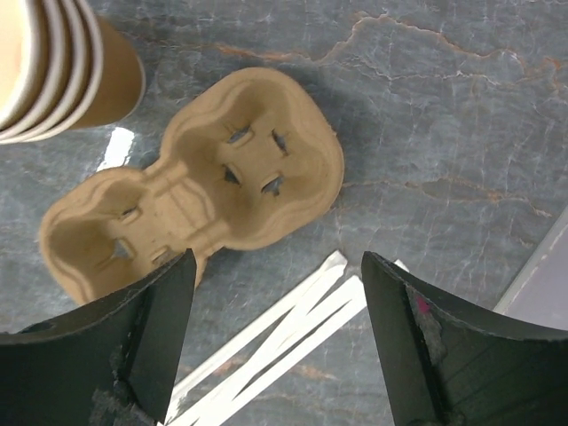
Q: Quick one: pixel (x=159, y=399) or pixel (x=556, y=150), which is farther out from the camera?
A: pixel (x=556, y=150)
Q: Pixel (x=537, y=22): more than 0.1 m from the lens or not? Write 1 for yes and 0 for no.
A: 1
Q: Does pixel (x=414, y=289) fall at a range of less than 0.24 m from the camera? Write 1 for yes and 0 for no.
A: 1
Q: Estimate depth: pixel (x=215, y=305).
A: 0.292 m
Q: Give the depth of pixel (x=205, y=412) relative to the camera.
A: 0.312 m
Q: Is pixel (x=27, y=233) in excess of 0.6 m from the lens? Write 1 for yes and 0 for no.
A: 0
